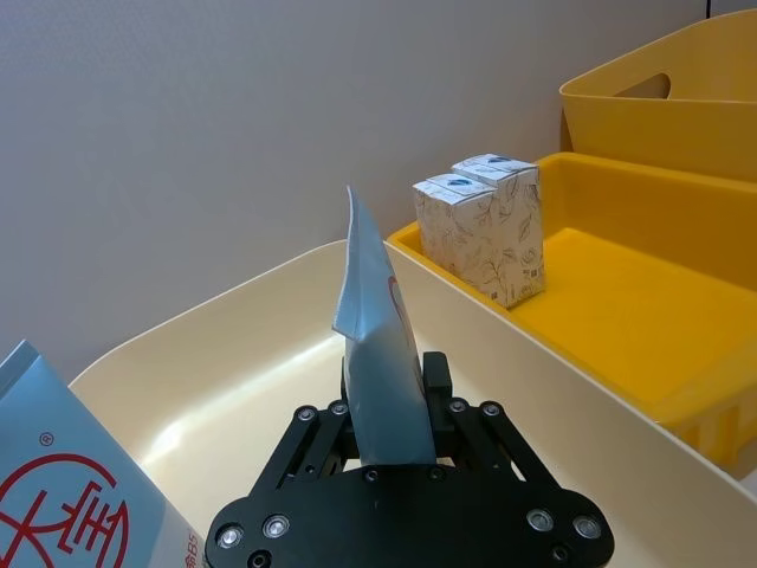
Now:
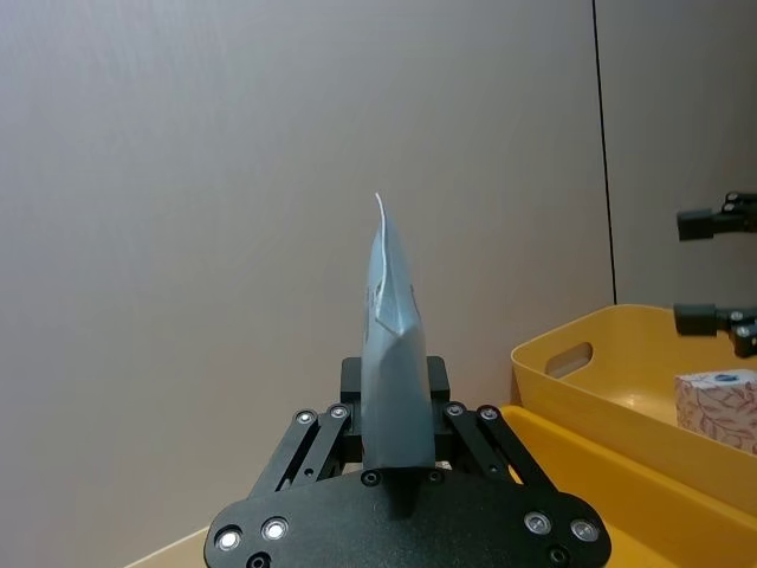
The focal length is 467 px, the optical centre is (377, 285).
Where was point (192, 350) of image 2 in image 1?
[155, 91]
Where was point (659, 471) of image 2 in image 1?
[752, 179]
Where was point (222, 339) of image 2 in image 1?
[189, 75]
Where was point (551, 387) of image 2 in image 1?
[610, 111]
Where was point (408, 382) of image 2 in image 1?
moved
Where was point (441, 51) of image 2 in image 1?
out of view
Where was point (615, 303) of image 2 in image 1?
[708, 16]
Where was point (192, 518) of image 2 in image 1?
[204, 287]
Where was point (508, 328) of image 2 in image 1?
[556, 56]
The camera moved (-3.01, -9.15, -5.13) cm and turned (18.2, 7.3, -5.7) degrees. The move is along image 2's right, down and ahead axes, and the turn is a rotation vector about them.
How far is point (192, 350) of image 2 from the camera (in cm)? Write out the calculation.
Match in image 1: (155, 91)
Lens distortion: small
Corrected for the turn = (155, 91) rotated by (-18.2, -7.3, 5.7) degrees = (113, 219)
Disparity in y = 219 - 350 = -131 px
Pixels from centre = 219 - 285 = -66 px
Depth = (focal length * move down - pixels from centre * move ahead) / disparity = (467 * (-9.15) - (-66) * (-5.13)) / (-131) = (-4273.05 - 338.58) / (-131) = -4611.63 / (-131) = 35.2 cm
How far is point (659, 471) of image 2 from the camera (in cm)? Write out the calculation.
Match in image 1: (752, 179)
Lens distortion: small
Corrected for the turn = (752, 179) rotated by (-18.2, -7.3, 5.7) degrees = (661, 363)
Disparity in y = 363 - 471 = -108 px
Pixels from centre = 363 - 285 = 78 px
Depth = (focal length * move down - pixels from centre * move ahead) / disparity = (467 * (-9.15) - 78 * (-5.13)) / (-108) = (-4273.05 - (-400.14)) / (-108) = -3872.91 / (-108) = 35.9 cm
